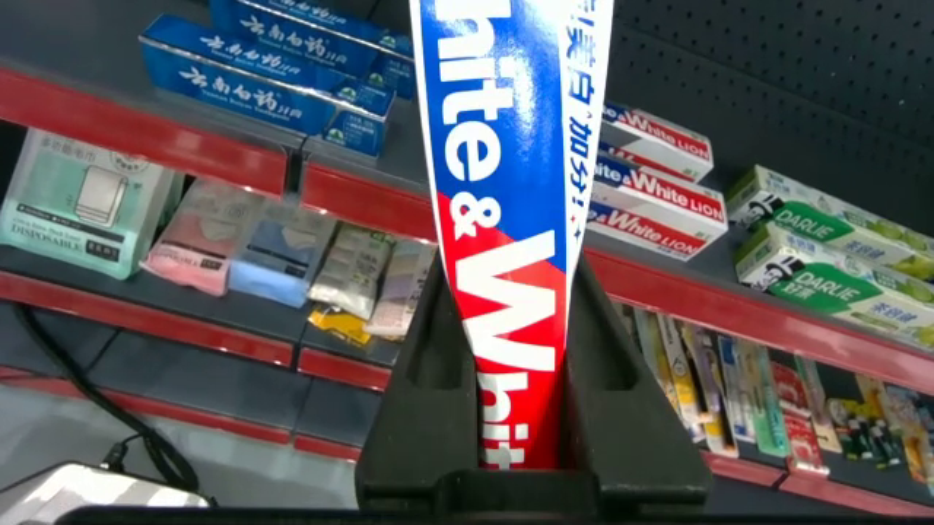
### I'm about to grab the toothpaste box at pixel [222, 70]. How wide is it? No need to be exact.
0.06 m

### The toothpaste box at pixel [222, 70] length? No need to be exact.
0.18 m

### Measure the straight-line distance from the pale green pack at pixel [790, 267] to the toothpaste box at pixel [222, 70]. No need to be exact.
0.49 m

